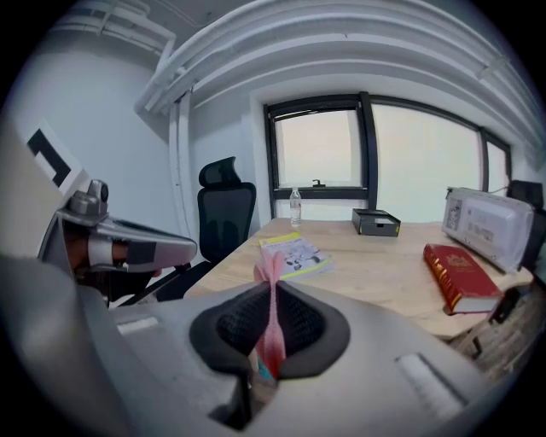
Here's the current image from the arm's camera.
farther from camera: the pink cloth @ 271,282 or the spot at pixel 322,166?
the spot at pixel 322,166
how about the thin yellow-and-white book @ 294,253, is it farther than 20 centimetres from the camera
yes
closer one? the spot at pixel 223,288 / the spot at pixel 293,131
the spot at pixel 223,288
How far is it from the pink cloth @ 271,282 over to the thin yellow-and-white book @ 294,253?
33.2 centimetres
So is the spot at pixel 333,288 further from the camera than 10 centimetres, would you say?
yes
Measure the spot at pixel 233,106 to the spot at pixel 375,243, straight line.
140.5 centimetres
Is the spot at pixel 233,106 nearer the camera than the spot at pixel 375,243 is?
no
